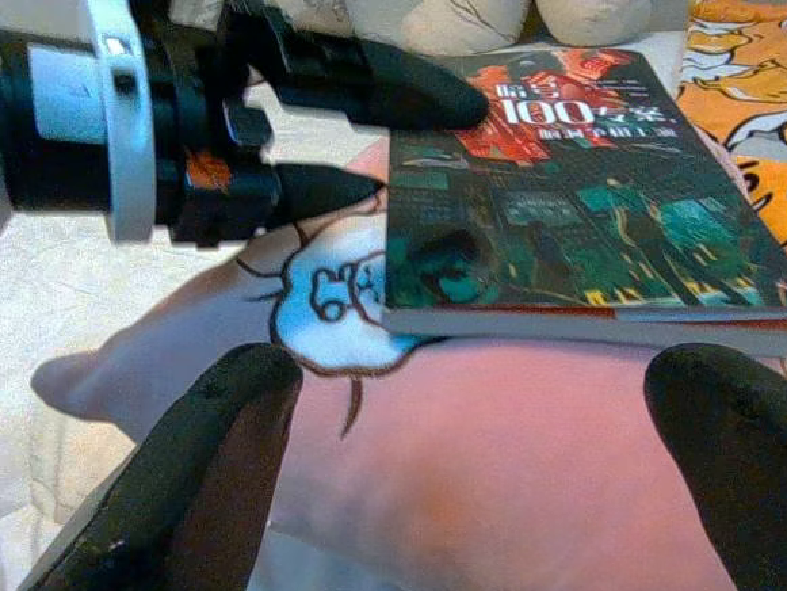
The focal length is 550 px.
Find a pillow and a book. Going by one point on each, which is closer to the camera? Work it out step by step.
Pillow: pixel (497, 475), depth ≈ 15.9 cm
Book: pixel (583, 216), depth ≈ 20.8 cm
Compare the depths: 15.9 < 20.8
Closer: pillow
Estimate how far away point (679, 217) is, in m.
0.210
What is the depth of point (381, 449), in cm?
16.5
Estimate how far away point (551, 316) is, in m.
0.176
